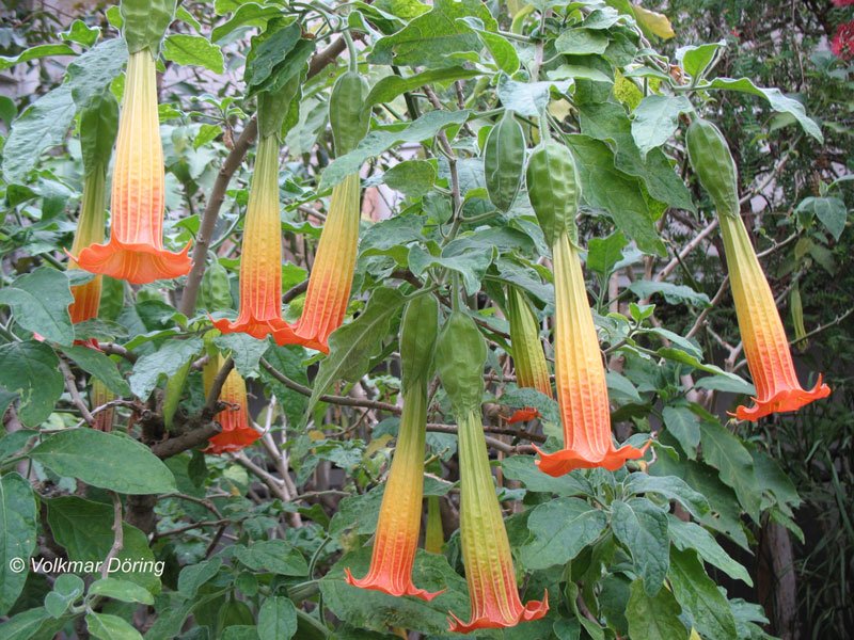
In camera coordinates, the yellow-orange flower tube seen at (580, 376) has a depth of 61 centimeters.
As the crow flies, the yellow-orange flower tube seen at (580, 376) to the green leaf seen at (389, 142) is 16 centimeters.
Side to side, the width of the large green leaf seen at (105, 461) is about 3 centimeters.
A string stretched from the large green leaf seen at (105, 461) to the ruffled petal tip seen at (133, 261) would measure 14 centimeters.
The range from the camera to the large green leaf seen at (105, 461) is 72 centimeters.
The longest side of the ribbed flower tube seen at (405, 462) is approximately 17 centimeters.
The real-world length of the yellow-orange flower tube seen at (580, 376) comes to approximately 12 centimeters.
